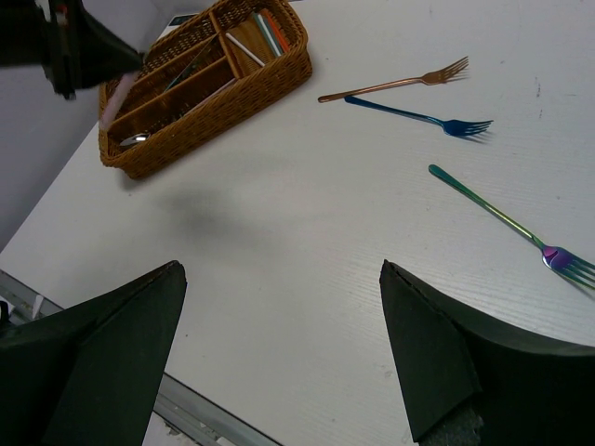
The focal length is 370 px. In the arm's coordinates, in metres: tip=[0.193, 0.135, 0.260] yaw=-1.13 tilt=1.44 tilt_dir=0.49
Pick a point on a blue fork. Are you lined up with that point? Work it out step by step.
Blue fork: pixel (461, 129)
Where the gripper would land if lowered vertically: (387, 372)
Offset right in the picture ≈ 0.123 m
Offset up in the picture ≈ 0.270 m
Picture right, in the arm's axes = (cos(yaw), sin(yaw)) = (cos(-1.13), sin(-1.13)) = (0.427, -0.904)
Picture up, in the arm's axes = (-sin(yaw), cos(yaw)) = (0.904, 0.427)
Move = offset right * picture right + offset up * picture up = 0.123 * (0.427, -0.904) + 0.270 * (0.904, 0.427) = (0.297, 0.004) m
Target = tip + move = (0.193, 0.135) + (0.297, 0.004) = (0.490, 0.139) m
Distance to move = sqrt(0.297^2 + 0.004^2) = 0.297 m
Lined up (within 0.02 m)? 0.297 >= 0.02, so no
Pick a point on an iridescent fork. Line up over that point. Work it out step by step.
Iridescent fork: pixel (562, 262)
Where the gripper would land if lowered vertically: (387, 372)
Offset right in the picture ≈ 0.171 m
Offset up in the picture ≈ 0.084 m
Picture right, in the arm's axes = (cos(yaw), sin(yaw)) = (cos(-1.13), sin(-1.13)) = (0.427, -0.904)
Picture up, in the arm's axes = (-sin(yaw), cos(yaw)) = (0.904, 0.427)
Move = offset right * picture right + offset up * picture up = 0.171 * (0.427, -0.904) + 0.084 * (0.904, 0.427) = (0.149, -0.119) m
Target = tip + move = (0.193, 0.135) + (0.149, -0.119) = (0.342, 0.016) m
Distance to move = sqrt(0.149^2 + (-0.119)^2) = 0.191 m
Already lined up (within 0.02 m)? 0.191 >= 0.02, so no
